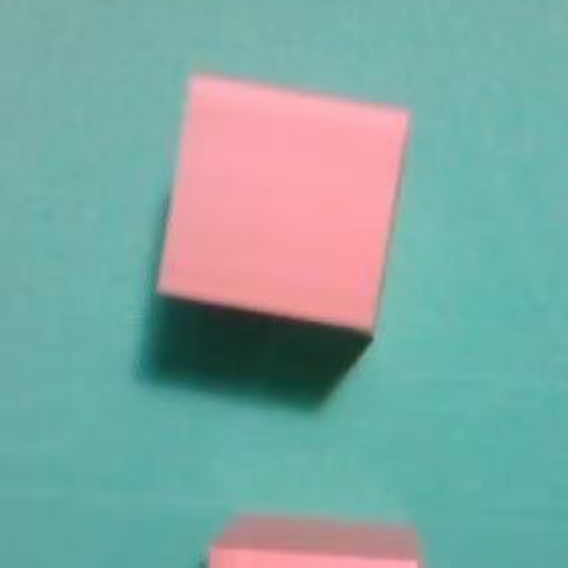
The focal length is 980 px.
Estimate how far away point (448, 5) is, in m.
0.16
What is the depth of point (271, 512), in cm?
16.6
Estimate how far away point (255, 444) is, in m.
0.17
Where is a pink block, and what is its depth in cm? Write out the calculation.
Location: (288, 175)
Endpoints: (265, 311), (301, 93)
Span in pixels = √((301 − 265)² + (311 − 93)²) = 221 px
Actual span ≈ 2.9 cm
Distance from the camera = focal length × actual span ÷ span in pixels = 980 × 2.9 ÷ 221 = 12.9 cm
